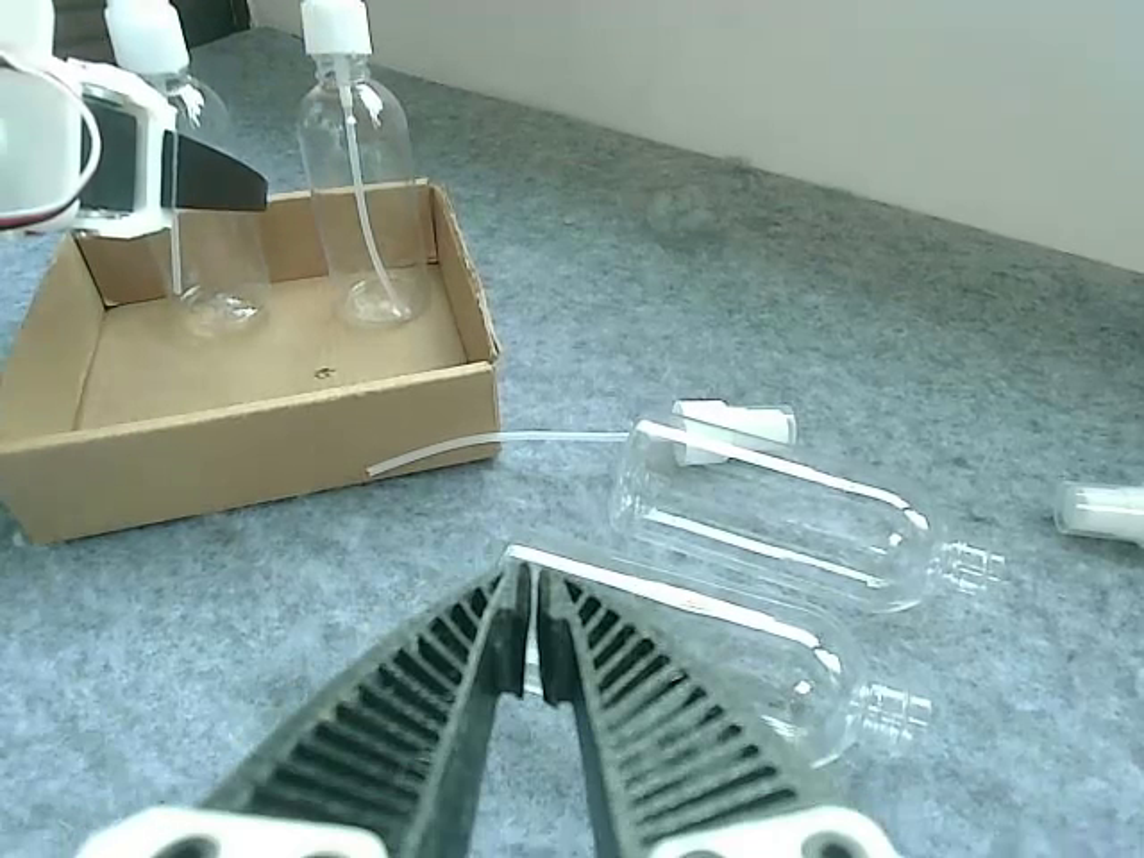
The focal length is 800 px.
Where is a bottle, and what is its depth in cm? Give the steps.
Pixel: (351, 120)
Opposite edges: (307, 172), (410, 148)
Span in the image = √((410 − 307)² + (172 − 148)²) = 106 px
Physical span ≈ 3.9 cm
Depth = focal length × physical span ÷ span in the image = 800 × 3.9 ÷ 106 = 29.4 cm
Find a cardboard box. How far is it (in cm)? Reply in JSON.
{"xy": [240, 428], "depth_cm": 24.4}
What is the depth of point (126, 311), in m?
0.351
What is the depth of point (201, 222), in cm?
30.9
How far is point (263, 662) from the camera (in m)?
0.226
